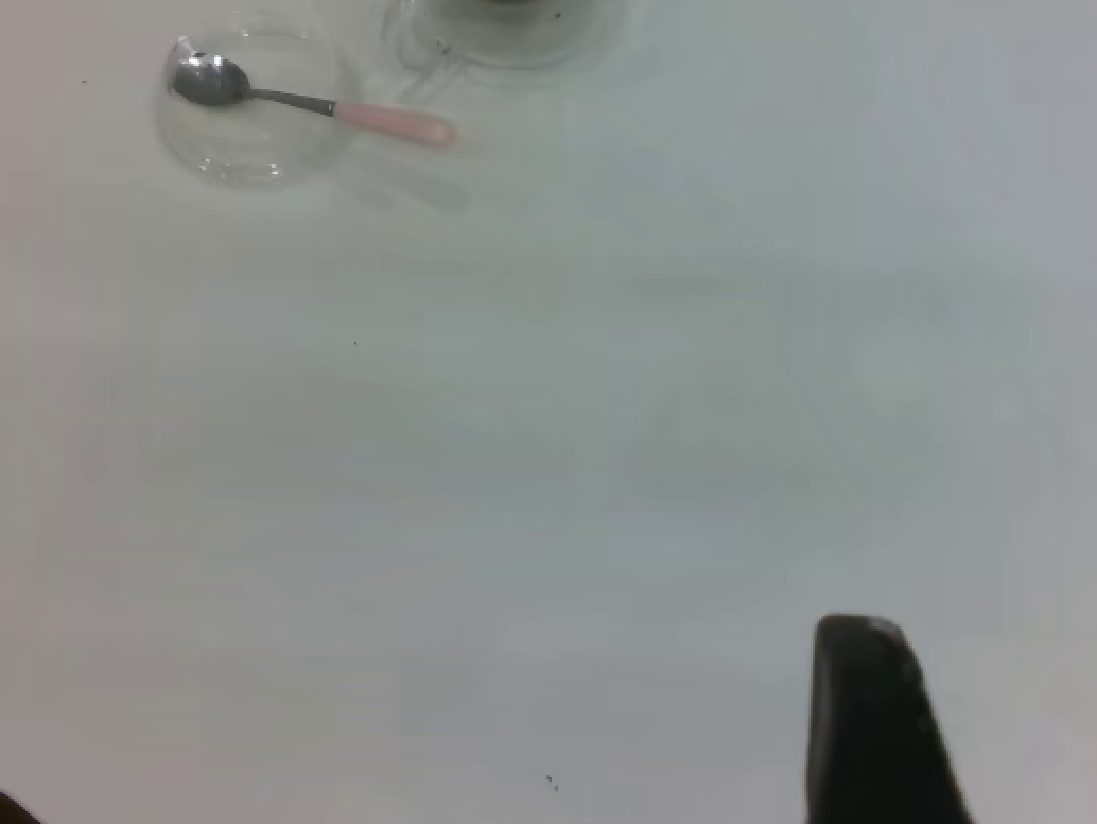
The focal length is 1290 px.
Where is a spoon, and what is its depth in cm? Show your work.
Position in the image: (204, 77)
Opposite edges: (168, 71), (454, 134)
Size in pixels = √((454 - 168)² + (134 - 71)²) = 293 px
Actual size ≈ 13.0 cm
Depth = focal length × actual size / size in pixels = 1290 × 13.0 / 293 = 57.2 cm
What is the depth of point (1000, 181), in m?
0.568
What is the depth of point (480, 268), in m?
0.538
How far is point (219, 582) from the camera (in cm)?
46.9
